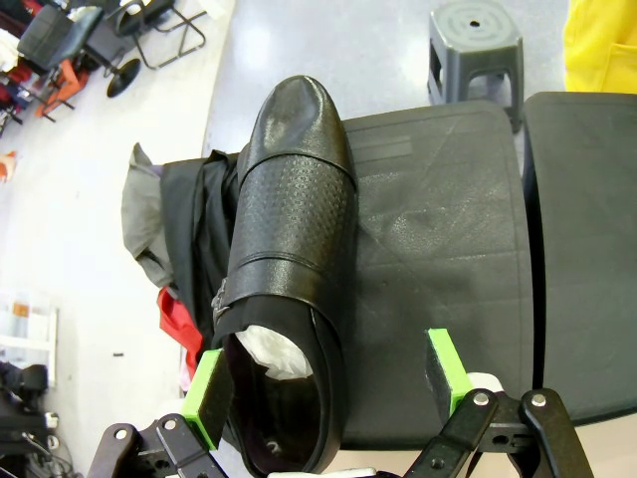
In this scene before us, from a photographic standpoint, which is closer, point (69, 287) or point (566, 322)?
point (566, 322)

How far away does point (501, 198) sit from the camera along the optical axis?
0.227 metres

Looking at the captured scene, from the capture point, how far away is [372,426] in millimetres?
254

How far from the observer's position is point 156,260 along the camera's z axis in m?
0.722

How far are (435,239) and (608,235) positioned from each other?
135mm

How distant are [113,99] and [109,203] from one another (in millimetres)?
964

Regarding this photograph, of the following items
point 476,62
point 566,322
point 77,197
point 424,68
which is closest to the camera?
point 566,322

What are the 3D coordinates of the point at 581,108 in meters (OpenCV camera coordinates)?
(0.196, -0.102, 0.208)

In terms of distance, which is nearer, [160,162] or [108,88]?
[160,162]

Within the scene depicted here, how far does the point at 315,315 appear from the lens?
18.0cm

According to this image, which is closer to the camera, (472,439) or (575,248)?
(472,439)

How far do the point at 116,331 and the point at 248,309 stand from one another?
1792 mm

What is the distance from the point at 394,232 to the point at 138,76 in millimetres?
2699

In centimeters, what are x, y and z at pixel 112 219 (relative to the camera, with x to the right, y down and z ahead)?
(-118.9, -14.1, 183.9)

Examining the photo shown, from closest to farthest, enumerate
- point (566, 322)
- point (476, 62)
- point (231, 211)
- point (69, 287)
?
1. point (566, 322)
2. point (231, 211)
3. point (476, 62)
4. point (69, 287)

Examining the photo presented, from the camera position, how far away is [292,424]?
0.220 m

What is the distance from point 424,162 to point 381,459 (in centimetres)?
26.7

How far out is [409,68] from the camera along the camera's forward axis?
1558mm

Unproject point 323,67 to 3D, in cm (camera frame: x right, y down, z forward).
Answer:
(1.8, -91.3, 171.8)

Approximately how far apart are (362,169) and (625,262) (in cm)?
21.3

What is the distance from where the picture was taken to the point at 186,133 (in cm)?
183.6

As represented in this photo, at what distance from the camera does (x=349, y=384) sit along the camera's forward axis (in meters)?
0.260

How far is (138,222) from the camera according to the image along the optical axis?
0.677 meters
